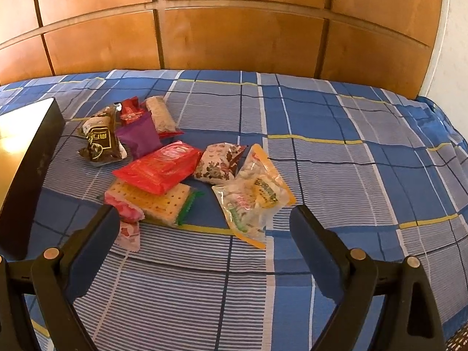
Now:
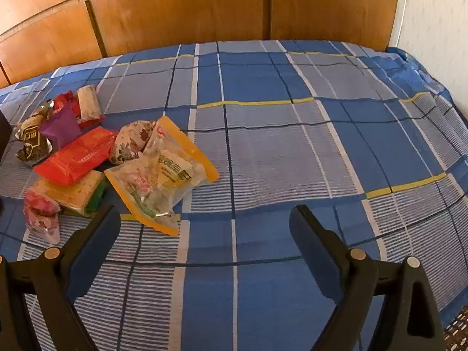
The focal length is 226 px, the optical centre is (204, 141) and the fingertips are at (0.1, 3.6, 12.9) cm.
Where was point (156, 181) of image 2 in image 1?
[254, 201]
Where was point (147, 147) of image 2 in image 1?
[241, 169]
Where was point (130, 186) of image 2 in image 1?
[231, 204]
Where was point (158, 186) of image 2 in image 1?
[256, 205]
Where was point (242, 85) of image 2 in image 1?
[304, 121]
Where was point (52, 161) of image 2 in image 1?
[134, 168]
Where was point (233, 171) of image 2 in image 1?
[304, 198]
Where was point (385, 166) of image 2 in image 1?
[413, 204]
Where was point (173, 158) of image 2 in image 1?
[268, 182]
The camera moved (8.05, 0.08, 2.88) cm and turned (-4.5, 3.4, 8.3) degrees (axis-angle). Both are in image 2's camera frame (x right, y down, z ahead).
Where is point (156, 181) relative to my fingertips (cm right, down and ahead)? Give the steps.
Same point in image 1: (254, 201)
Lens distortion: small
Without the rotation = (254, 201) rotated by (4.5, -3.4, -8.3) degrees = (246, 175)
Disparity in x = 246 - 156 = 90 px
Pixels from centre = 246 - 204 = 42 px
Depth = (focal length × move right - pixels from centre × move ahead) / disparity = (226 × 8.05 - 42 × 2.88) / 90 = (1819.3 - 120.96) / 90 = 1698.34 / 90 = 18.9 cm
Right of the camera ≈ -4.1 cm
Down from the camera ≈ 3.5 cm
Offset = (right, down, depth) - fingertips = (-4.1, 3.5, 18.9) - (0.1, 3.6, 12.9) = (-4.2, -0.1, 6.0) cm
Between the fingers? no
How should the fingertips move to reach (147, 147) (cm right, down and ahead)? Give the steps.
Same point in image 1: (241, 169)
Lens distortion: small
Without the rotation = (241, 169) rotated by (4.5, -3.4, -8.3) degrees = (230, 146)
Disparity in x = 230 - 147 = 83 px
Pixels from centre = 230 - 204 = 26 px
Depth = (focal length × move right - pixels from centre × move ahead) / disparity = (226 × 8.05 - 26 × 2.88) / 83 = (1819.3 - 74.88) / 83 = 1744.42 / 83 = 21.0 cm
Right of the camera = (x - centre x) × depth / focal length = (147 - 204) × 21.0 / 226 = -5.3 cm
Down from the camera = (y - centre y) × depth / focal length = (147 - 141) × 21.0 / 226 = 0.6 cm
Offset = (right, down, depth) - fingertips = (-5.3, 0.6, 21.0) - (0.1, 3.6, 12.9) = (-5.4, -3.0, 8.1) cm
Between the fingers? no
